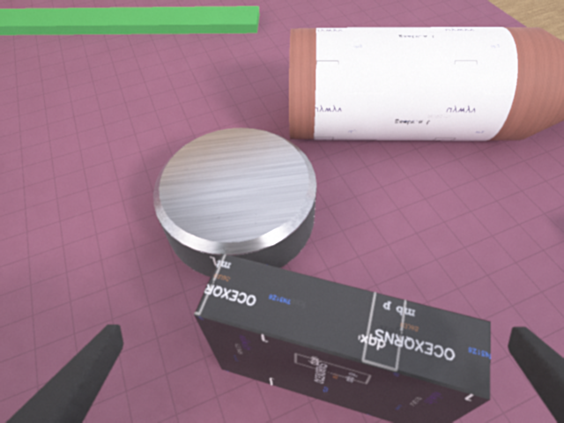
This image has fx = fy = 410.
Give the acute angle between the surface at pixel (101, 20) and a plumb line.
around 89 degrees
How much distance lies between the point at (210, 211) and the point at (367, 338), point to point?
around 4 in
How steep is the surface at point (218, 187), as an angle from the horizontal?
around 0 degrees
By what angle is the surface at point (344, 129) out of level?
around 77 degrees
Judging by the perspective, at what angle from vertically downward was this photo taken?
around 36 degrees
